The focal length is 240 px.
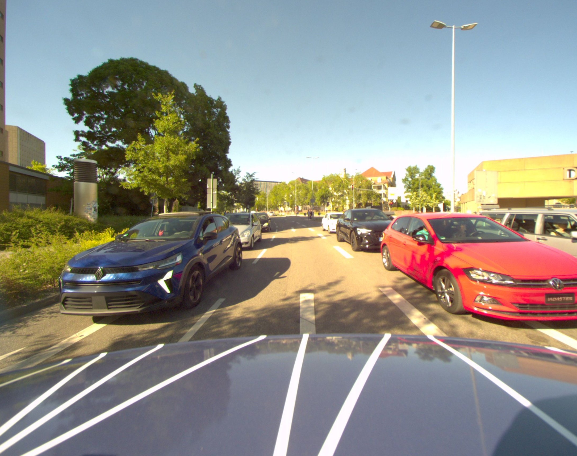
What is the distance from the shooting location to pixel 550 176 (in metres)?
25.0

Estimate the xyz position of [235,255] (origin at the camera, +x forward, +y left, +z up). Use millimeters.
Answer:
(6580, 1374, -710)

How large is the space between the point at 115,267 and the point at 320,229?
1839cm

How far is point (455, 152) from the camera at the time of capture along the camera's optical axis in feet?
42.5

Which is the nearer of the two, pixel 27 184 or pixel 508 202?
pixel 27 184

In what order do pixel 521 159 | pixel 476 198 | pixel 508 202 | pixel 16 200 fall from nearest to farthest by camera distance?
pixel 476 198 → pixel 16 200 → pixel 521 159 → pixel 508 202

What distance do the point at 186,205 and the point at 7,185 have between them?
24251 mm

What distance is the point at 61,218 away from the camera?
12641 millimetres

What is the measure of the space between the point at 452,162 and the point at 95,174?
20.3 metres

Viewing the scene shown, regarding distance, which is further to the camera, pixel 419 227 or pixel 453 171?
pixel 453 171

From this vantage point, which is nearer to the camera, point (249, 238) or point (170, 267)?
point (170, 267)

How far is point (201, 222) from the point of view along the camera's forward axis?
5.41m

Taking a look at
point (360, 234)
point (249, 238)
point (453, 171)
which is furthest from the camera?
point (453, 171)

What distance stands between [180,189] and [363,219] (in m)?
8.25

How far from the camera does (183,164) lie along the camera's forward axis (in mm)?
9414

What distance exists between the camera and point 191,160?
9892mm

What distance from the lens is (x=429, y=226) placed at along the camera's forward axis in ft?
14.3

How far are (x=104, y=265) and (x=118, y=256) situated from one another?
1.34 feet

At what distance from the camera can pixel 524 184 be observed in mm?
26278

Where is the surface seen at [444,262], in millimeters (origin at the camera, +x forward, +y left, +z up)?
(3467, -2326, -506)

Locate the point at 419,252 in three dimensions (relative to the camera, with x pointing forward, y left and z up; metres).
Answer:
(4.15, -2.32, -0.44)

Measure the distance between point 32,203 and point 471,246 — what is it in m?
31.3

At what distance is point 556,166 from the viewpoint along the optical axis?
81.0ft
